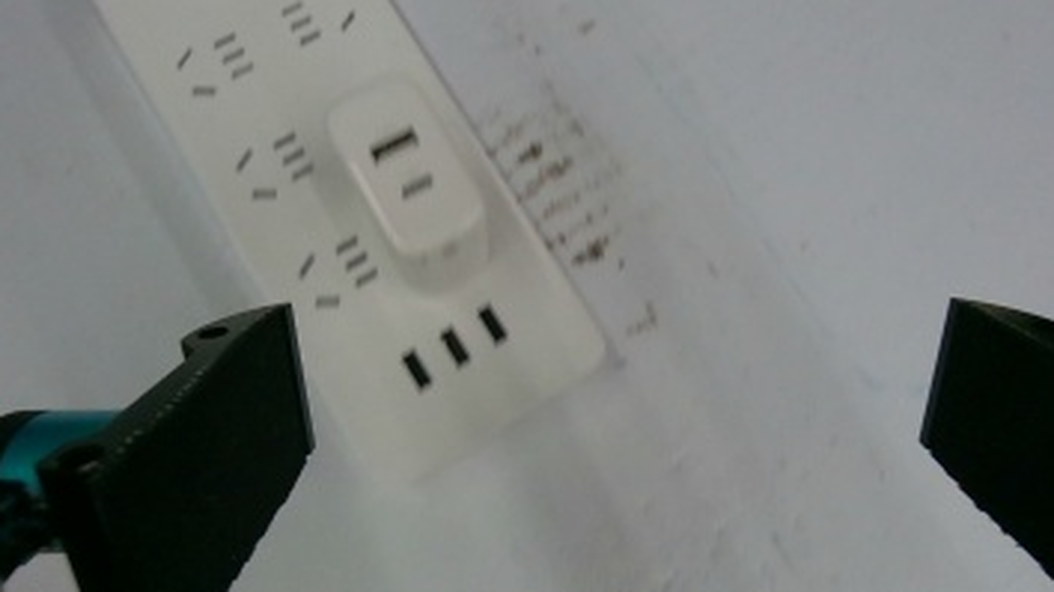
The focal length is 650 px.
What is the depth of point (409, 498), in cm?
22.4
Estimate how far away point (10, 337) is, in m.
0.221
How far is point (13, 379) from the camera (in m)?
0.219
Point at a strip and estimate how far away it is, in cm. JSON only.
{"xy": [352, 224], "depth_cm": 21.0}
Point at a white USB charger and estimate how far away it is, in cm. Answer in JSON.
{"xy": [406, 188], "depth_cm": 19.6}
